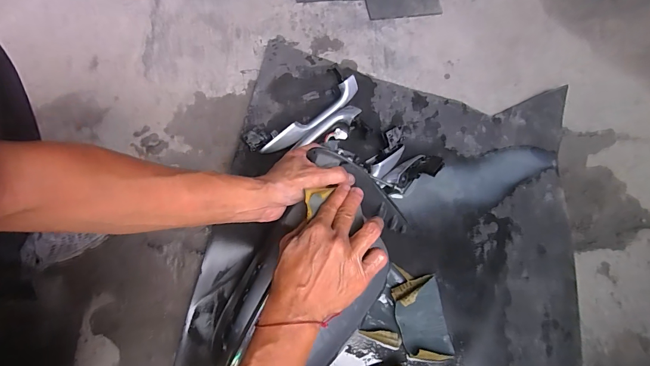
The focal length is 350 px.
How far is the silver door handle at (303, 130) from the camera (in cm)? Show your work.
Endpoints: (261, 153), (355, 77)
True span ≈ 20.8 cm
Span in the image = sqrt((355 - 261)^2 + (153 - 77)^2) = 121 px
Depth = focal length * true span / span in the image = 350 * 20.8 / 121 = 60.2 cm
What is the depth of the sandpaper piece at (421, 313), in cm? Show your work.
Endpoints: (430, 277), (450, 358)
True span ≈ 12.0 cm
Span in the image = sqrt((450 - 430)^2 + (358 - 277)^2) = 83 px
Depth = focal length * true span / span in the image = 350 * 12.0 / 83 = 50.6 cm
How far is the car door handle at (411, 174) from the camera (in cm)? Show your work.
Endpoints: (386, 193), (440, 157)
True span ≈ 11.0 cm
Span in the image = sqrt((440 - 386)^2 + (193 - 157)^2) = 65 px
Depth = focal length * true span / span in the image = 350 * 11.0 / 65 = 59.2 cm
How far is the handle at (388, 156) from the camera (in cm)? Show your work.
Endpoints: (402, 127), (371, 175)
True span ≈ 9.8 cm
Span in the image = sqrt((402 - 371)^2 + (175 - 127)^2) = 57 px
Depth = focal length * true span / span in the image = 350 * 9.8 / 57 = 60.2 cm
